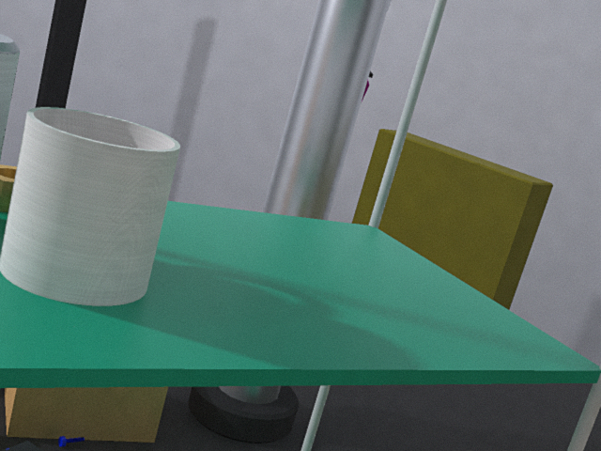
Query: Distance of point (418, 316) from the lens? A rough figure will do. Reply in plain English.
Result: The range from the camera to point (418, 316) is 53cm.
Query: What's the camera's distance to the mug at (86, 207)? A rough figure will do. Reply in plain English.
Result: The distance from the camera to the mug at (86, 207) is 39cm.
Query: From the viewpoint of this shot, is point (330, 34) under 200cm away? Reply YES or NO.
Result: YES
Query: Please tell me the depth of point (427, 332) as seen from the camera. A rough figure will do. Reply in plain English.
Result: The estimated depth of point (427, 332) from the camera is 51cm.
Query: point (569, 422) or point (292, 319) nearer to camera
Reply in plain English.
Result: Of point (292, 319) and point (569, 422), the one nearer the lens is point (292, 319).
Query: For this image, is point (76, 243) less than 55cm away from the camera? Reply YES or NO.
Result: YES
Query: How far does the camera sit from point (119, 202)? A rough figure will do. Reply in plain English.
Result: The camera is separated from point (119, 202) by 40cm.
